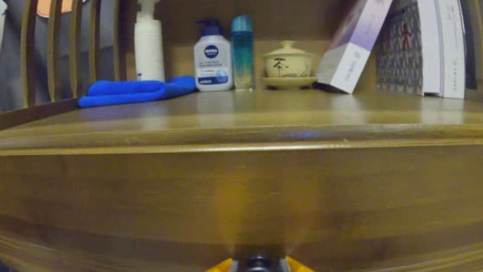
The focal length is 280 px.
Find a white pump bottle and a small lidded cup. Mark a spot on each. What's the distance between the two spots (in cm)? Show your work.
White pump bottle: at (149, 40), depth ≈ 36.6 cm
Small lidded cup: at (289, 63), depth ≈ 37.6 cm
Gap across the image ≈ 21.6 cm
Depth gap = 37.6 − 36.6 = 1.0 cm
Straight-line distance = √(gap across the image² + depth gap²) = √(21.6² + 1.0²) = 21.6 cm
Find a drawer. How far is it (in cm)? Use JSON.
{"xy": [255, 209], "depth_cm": 12.4}
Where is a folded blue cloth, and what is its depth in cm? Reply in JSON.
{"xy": [134, 91], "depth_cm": 32.5}
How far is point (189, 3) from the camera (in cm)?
41.5
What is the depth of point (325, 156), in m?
0.115
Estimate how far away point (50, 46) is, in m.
0.247
